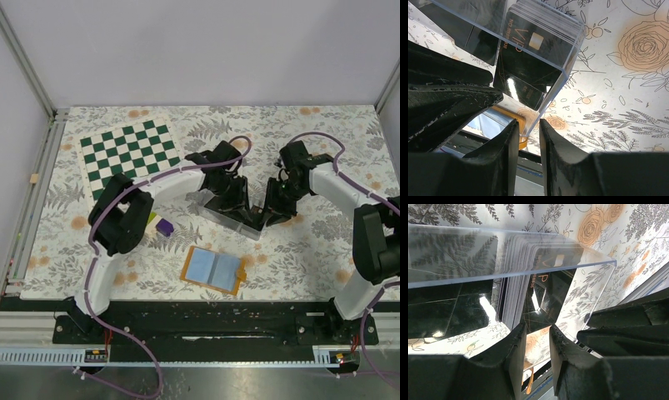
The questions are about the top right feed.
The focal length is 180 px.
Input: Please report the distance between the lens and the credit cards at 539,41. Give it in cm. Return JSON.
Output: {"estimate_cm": 10.9}
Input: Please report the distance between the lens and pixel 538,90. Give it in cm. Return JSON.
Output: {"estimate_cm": 16.1}
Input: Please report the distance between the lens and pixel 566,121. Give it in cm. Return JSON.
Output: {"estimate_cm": 23.0}
